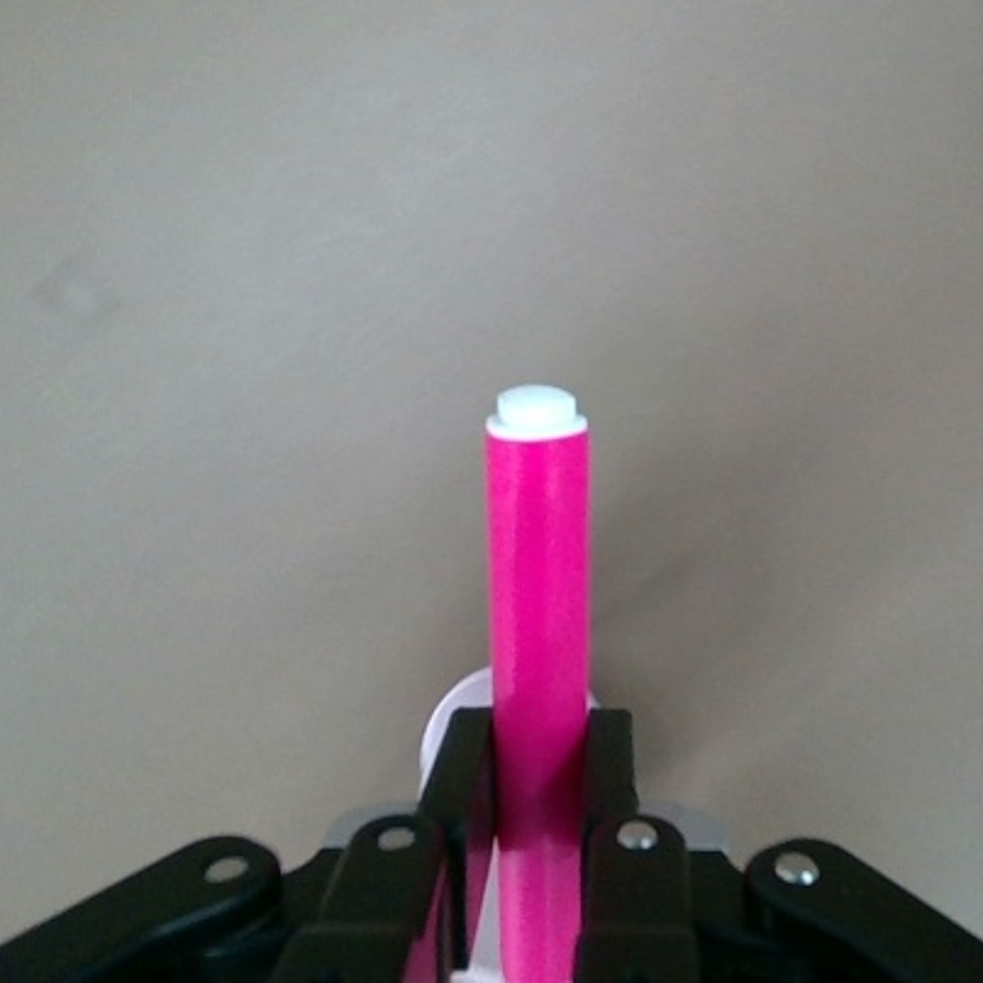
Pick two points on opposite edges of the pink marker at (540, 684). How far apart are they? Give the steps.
True size ~ 1.4 cm
Endpoints: (493, 684), (586, 684)
Size in pixels = 586 - 493 = 93 px
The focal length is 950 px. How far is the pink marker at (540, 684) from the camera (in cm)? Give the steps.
Distance from the camera = focal length * true size / size in pixels = 950 * 1.4 / 93 = 14.3 cm
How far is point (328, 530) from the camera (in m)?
0.40
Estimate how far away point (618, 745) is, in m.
0.15
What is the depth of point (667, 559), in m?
0.42
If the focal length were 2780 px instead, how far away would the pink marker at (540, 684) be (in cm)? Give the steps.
Distance from the camera = focal length * true size / size in pixels = 2780 * 1.4 / 93 = 41.8 cm
